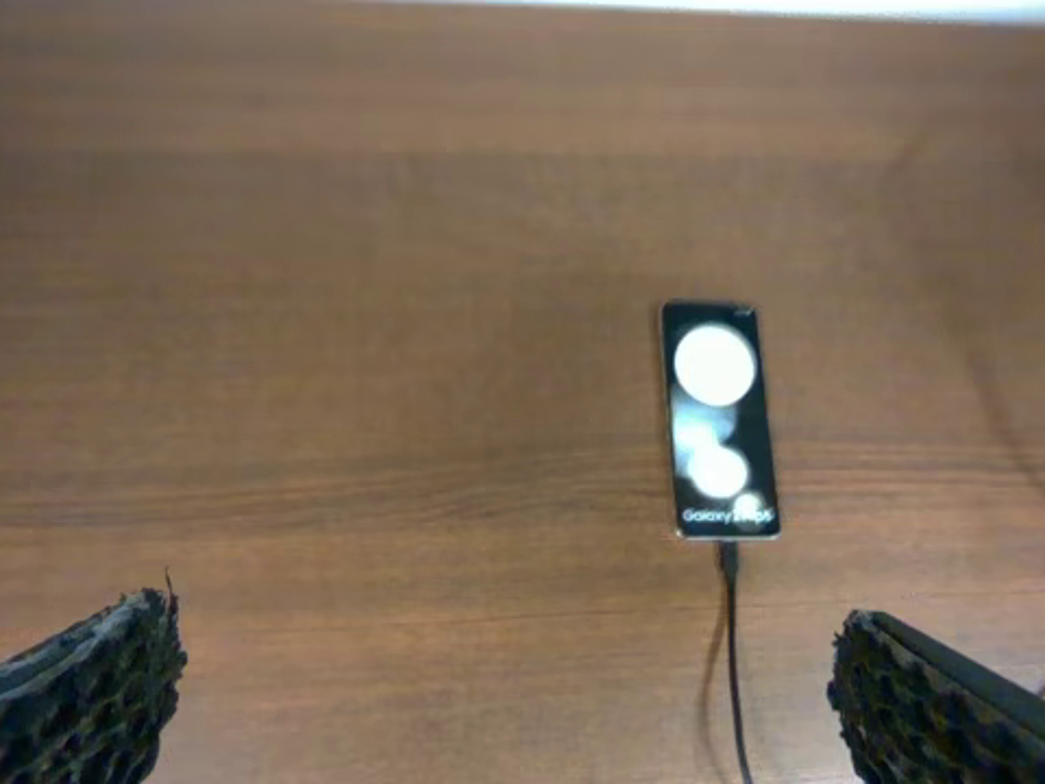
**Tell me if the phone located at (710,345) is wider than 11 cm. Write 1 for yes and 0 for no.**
0

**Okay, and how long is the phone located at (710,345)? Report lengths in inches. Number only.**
6.6

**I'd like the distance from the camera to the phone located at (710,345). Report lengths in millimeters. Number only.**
496

